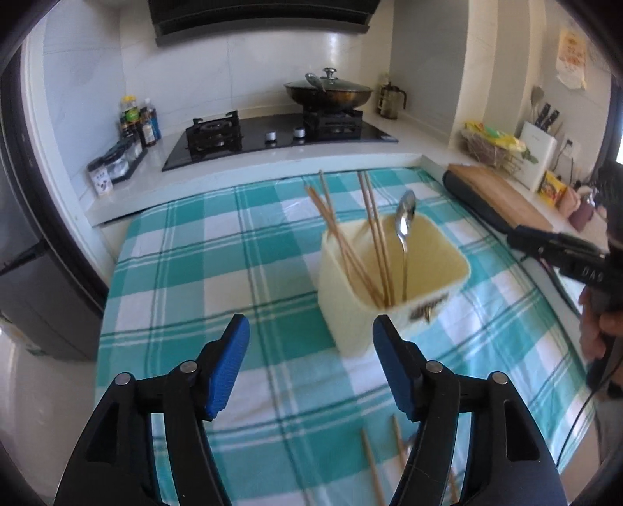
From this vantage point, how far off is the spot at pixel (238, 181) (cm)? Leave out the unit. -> 55.9
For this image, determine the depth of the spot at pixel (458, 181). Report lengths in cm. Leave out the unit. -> 53.7
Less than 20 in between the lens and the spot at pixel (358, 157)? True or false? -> False.
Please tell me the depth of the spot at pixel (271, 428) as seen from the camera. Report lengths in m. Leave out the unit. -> 0.226
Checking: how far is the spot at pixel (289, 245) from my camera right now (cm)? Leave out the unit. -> 43.7
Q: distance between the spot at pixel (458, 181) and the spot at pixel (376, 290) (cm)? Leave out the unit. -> 46.8
